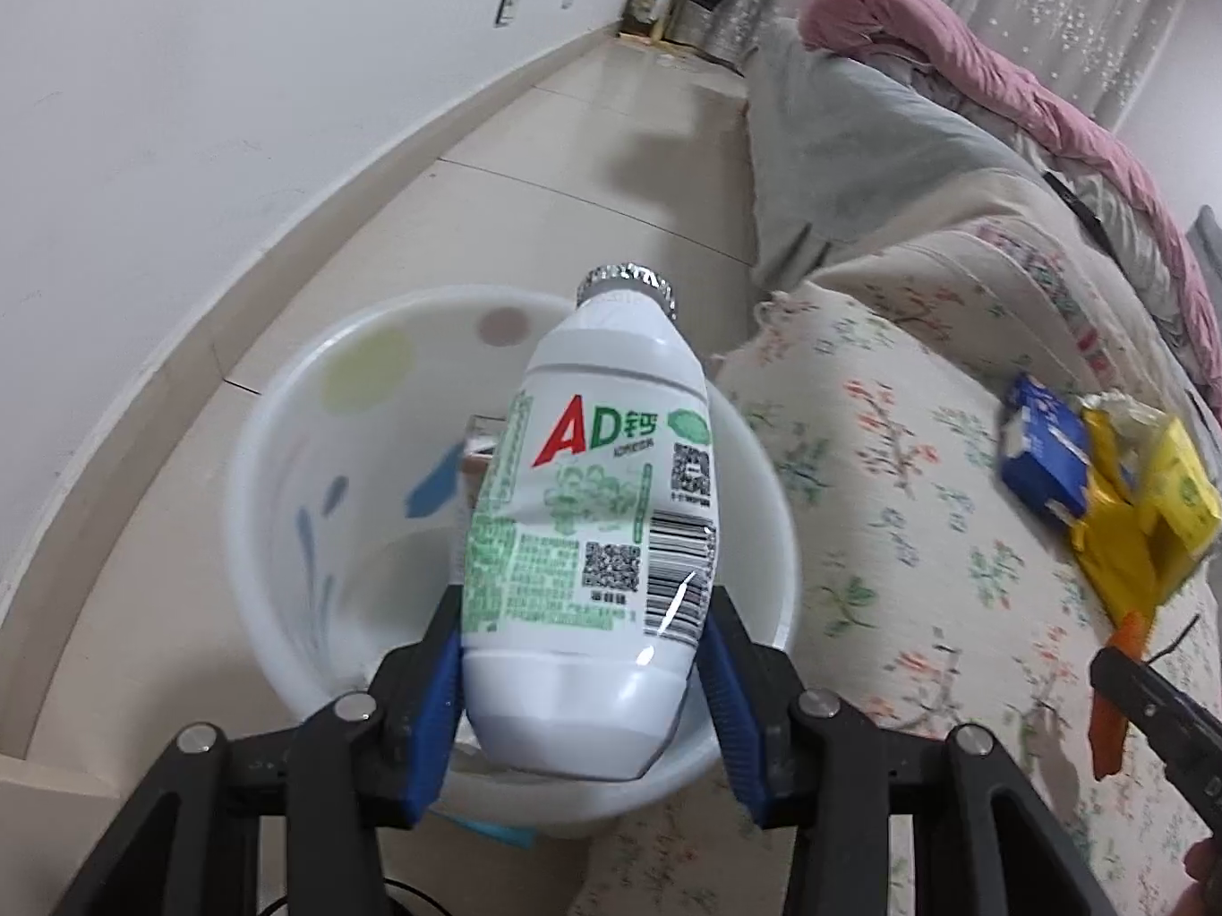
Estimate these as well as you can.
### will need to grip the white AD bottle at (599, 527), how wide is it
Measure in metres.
Just about 0.051 metres.

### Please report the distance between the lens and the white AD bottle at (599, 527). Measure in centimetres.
Looks like 10.5 centimetres.

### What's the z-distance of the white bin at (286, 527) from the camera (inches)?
6.8 inches.

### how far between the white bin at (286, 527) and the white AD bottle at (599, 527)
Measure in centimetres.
Just about 12.7 centimetres.

